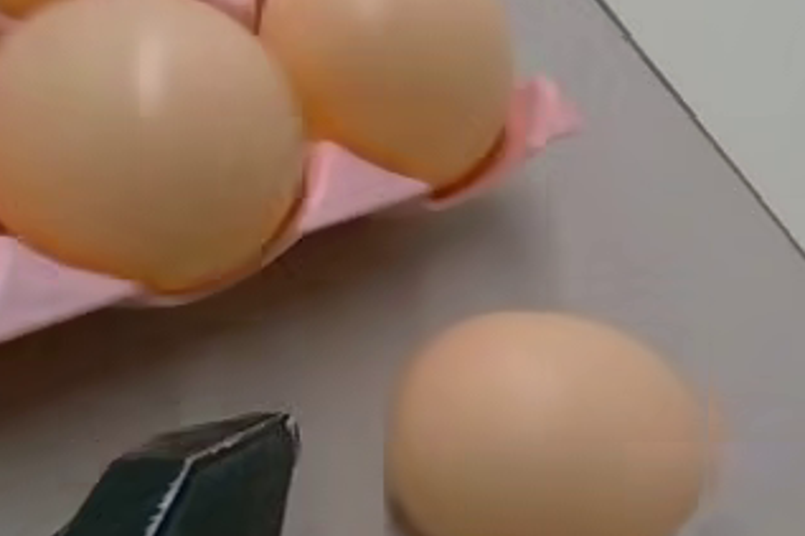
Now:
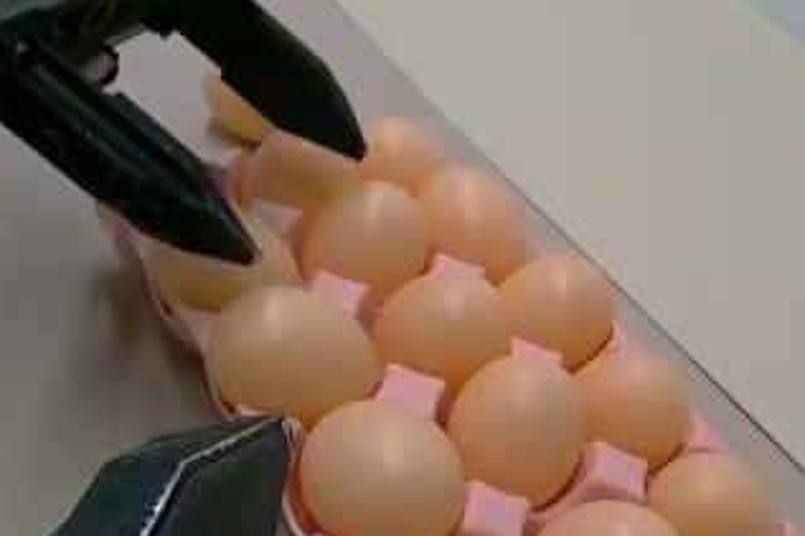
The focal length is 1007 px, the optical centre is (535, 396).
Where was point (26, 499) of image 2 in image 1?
out of view
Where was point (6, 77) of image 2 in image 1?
out of view
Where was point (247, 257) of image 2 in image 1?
out of view
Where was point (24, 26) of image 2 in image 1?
out of view
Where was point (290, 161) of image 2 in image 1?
out of view
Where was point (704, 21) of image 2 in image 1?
out of view
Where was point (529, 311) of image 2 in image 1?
out of view
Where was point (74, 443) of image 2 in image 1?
out of view
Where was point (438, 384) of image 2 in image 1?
out of view
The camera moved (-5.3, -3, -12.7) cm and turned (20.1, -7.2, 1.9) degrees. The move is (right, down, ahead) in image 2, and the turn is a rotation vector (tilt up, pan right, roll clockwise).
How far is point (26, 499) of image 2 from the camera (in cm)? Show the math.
Same point in image 1: out of view, so can't triangulate
Depth ≈ 26.5 cm
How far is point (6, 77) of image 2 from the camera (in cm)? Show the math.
Same point in image 1: out of view, so can't triangulate
Depth ≈ 24.0 cm
